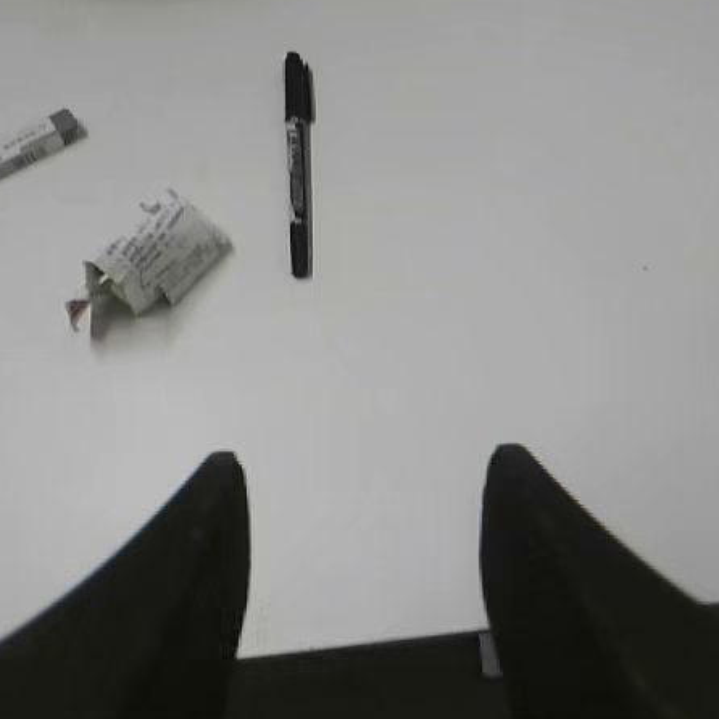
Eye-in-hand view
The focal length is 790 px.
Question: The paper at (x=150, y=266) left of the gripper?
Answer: yes

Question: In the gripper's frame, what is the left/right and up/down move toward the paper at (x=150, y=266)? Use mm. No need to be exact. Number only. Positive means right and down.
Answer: (-90, +37)

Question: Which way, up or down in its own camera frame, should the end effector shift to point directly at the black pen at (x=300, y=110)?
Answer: up

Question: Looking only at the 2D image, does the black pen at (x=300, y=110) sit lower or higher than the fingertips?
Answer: higher

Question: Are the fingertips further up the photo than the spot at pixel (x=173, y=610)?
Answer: yes

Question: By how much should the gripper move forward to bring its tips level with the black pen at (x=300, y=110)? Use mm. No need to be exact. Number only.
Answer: 325

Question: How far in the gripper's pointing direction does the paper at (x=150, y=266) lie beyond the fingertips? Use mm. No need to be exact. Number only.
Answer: 228

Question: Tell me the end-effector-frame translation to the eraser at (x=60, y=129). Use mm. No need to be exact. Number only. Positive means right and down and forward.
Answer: (-150, -6, +317)

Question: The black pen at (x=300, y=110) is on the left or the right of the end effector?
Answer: left

